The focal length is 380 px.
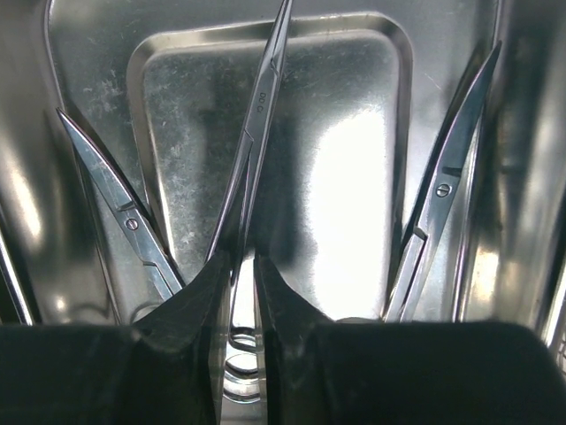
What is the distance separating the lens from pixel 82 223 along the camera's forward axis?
0.142 meters

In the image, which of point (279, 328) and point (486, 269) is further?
point (486, 269)

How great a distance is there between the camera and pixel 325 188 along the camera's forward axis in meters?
0.144

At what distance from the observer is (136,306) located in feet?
0.528

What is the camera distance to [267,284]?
0.106 meters

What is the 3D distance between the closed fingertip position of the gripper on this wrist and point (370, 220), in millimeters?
53

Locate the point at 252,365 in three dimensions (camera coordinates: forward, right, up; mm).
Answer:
(171, -14, -69)

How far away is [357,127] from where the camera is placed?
5.39 inches

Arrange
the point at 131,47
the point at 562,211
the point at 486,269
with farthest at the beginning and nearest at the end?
the point at 486,269
the point at 131,47
the point at 562,211

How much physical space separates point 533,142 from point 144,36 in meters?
0.124

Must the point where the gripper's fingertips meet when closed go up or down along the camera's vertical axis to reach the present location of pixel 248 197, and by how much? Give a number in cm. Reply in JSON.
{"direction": "up", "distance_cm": 2.5}

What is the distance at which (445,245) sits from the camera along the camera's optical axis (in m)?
0.153

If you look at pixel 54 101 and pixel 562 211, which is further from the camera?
pixel 54 101

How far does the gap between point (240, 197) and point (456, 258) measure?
0.286ft

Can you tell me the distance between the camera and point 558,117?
10.5 cm

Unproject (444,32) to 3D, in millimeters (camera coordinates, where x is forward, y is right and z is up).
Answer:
(126, 51, 57)

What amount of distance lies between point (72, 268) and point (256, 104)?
9.1cm

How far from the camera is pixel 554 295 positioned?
4.34 inches

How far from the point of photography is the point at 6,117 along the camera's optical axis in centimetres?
10.5

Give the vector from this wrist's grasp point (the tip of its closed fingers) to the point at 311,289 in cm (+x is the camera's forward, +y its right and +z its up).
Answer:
(1.2, 2.9, -1.2)

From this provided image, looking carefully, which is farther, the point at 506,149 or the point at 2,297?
the point at 506,149

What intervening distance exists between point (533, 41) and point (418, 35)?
0.102ft

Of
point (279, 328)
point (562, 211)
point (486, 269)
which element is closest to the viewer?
point (279, 328)

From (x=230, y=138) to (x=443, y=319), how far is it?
0.115 metres

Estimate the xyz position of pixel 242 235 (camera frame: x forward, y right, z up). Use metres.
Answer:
(0.149, -0.016, -0.009)

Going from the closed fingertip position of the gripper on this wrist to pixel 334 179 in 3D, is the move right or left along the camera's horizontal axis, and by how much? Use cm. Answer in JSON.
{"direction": "right", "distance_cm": 3.6}
